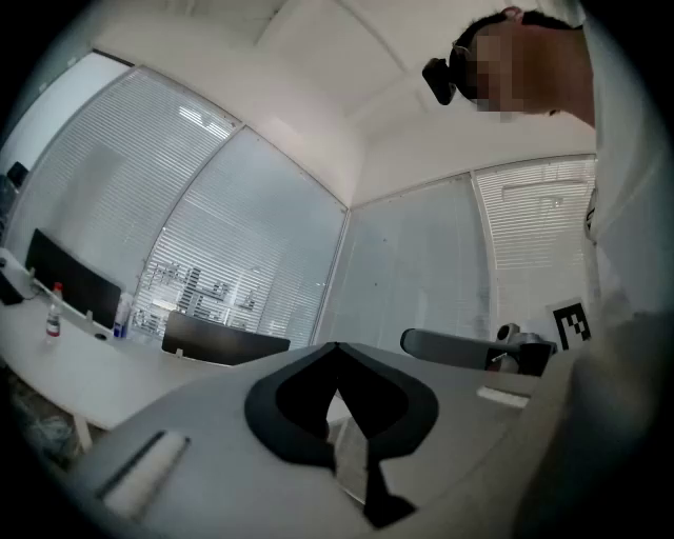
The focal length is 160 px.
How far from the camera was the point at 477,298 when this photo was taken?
1.920ft

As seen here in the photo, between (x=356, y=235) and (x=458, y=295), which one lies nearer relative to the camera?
(x=458, y=295)

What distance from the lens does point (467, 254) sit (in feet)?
2.229

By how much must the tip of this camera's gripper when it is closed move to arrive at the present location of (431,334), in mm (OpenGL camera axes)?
(70, -2, -4)

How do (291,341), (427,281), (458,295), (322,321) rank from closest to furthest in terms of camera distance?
1. (458,295)
2. (427,281)
3. (291,341)
4. (322,321)

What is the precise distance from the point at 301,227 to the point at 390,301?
80.9cm

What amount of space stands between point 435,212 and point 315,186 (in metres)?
0.940

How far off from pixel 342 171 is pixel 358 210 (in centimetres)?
45.9

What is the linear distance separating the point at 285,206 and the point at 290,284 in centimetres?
56.0

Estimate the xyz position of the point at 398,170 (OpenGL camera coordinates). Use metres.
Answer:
(0.569, 0.906, -1.280)

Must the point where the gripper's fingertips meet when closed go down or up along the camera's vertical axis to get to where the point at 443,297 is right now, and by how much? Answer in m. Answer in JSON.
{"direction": "down", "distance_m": 0.094}

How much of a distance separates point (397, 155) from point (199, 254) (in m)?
1.858

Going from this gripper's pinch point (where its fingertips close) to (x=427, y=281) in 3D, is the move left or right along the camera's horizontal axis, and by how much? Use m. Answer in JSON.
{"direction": "right", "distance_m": 0.477}

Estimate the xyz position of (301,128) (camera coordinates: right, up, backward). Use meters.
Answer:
(-0.311, 1.231, -1.124)

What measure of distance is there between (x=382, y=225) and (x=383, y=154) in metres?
1.036

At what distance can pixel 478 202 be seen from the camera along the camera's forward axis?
27.52 inches

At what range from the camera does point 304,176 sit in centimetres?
117.0

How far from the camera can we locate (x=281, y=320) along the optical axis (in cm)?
104.2

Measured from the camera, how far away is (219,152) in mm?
725

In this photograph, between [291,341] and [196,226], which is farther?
[291,341]

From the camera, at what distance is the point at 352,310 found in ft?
3.512

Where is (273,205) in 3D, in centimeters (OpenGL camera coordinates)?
(-43.6, 42.6, -100.6)

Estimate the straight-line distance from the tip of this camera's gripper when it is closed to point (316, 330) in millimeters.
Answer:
1202

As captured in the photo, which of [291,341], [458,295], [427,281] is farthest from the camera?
[291,341]

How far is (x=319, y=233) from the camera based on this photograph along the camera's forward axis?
1273mm

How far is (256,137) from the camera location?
87.8 cm
